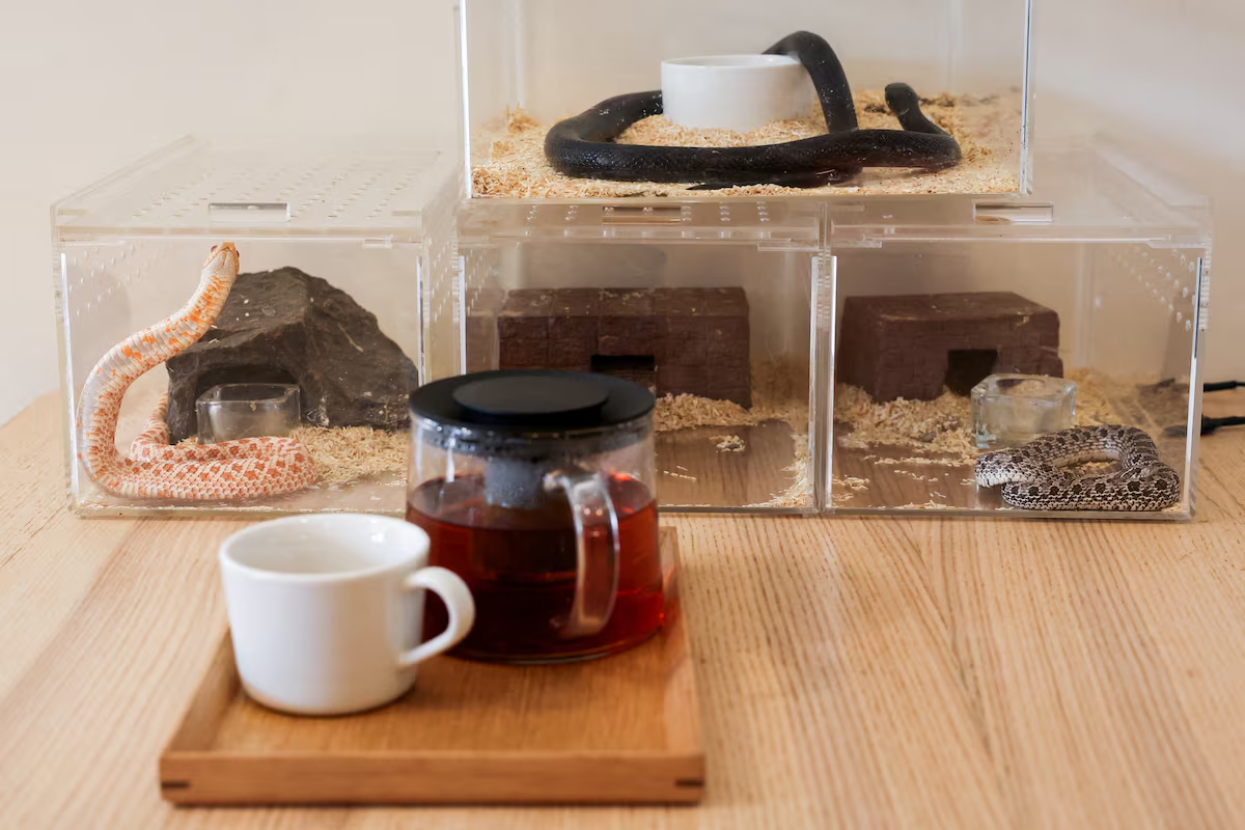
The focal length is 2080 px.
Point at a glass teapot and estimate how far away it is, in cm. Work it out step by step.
Position in the image: (540, 509)
Edge pixels: (494, 372), (589, 656)
Apparent size = sqrt((589 - 494)**2 + (656 - 372)**2) = 299 px
True size ~ 13.5 cm
Depth = focal length * true size / apparent size = 2080 * 13.5 / 299 = 93.9 cm
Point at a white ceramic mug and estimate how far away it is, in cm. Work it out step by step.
Position in the image: (335, 610)
Edge pixels: (230, 615), (472, 603)
Apparent size = sqrt((472 - 230)**2 + (615 - 603)**2) = 242 px
True size ~ 10.3 cm
Depth = focal length * true size / apparent size = 2080 * 10.3 / 242 = 88.5 cm
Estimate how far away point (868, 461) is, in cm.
126.3
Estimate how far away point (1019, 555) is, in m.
1.132
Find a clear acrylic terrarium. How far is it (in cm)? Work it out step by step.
Position in the image: (269, 322)
Edge pixels: (63, 381), (452, 239)
Apparent size = sqrt((452 - 63)**2 + (381 - 239)**2) = 414 px
True size ~ 24.9 cm
Depth = focal length * true size / apparent size = 2080 * 24.9 / 414 = 125.1 cm
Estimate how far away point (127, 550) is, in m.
1.145
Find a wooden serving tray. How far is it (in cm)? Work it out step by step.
Position in the image: (459, 736)
Edge pixels: (160, 762), (697, 713)
Apparent size = sqrt((697 - 160)**2 + (762 - 713)**2) = 539 px
True size ~ 22.8 cm
Depth = focal length * true size / apparent size = 2080 * 22.8 / 539 = 88.0 cm
